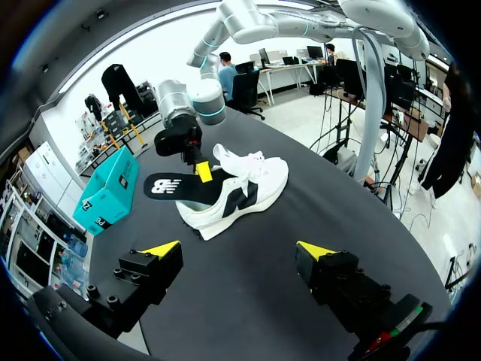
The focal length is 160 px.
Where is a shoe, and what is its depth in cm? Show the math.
Position in the image: (258, 182)
Edge pixels: (201, 236), (260, 152)
Size in the image = √((260 − 201)² + (236 − 152)²) = 103 px
Actual size ≈ 24.8 cm
Distance from the camera = focal length × actual size / size in the image = 160 × 24.8 / 103 = 38.5 cm
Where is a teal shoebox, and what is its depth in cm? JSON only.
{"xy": [107, 197], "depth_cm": 43.8}
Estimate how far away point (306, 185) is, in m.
0.39
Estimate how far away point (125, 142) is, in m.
2.74
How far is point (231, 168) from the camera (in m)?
0.32
